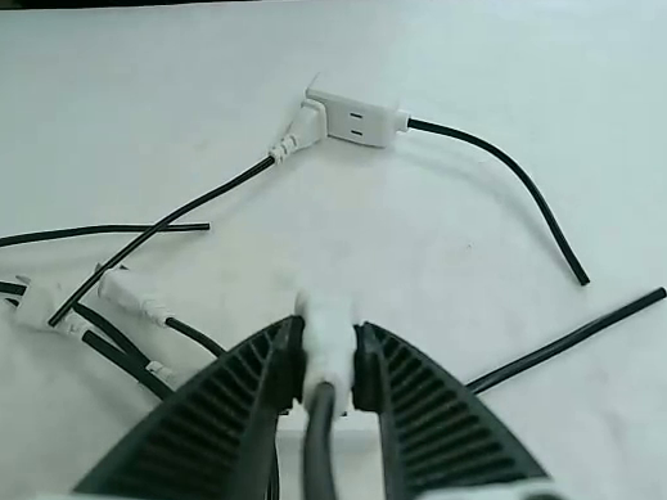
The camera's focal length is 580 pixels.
<question>Please report the distance between the lens and the white outlet socket seen at (359, 118).</question>
<answer>29.1 centimetres.</answer>
<question>Please tell me the depth of the white two-prong plug seen at (324, 347) as seen from the camera.</question>
<answer>12.6 centimetres.</answer>
<question>How far away from the viewer does the spot at pixel (285, 174) sit?</question>
<answer>30.6 centimetres.</answer>
<question>If you measured from the camera, how much farther would the spot at pixel (636, 205) be than the spot at pixel (645, 440)?</question>
<answer>6.1 centimetres.</answer>
<question>Is the spot at pixel (52, 184) or the spot at pixel (346, 351) the nearer one?</question>
<answer>The spot at pixel (346, 351).</answer>
<question>Which would the camera see as farther away: the spot at pixel (350, 235) or the spot at pixel (487, 401)?</question>
<answer>The spot at pixel (350, 235).</answer>
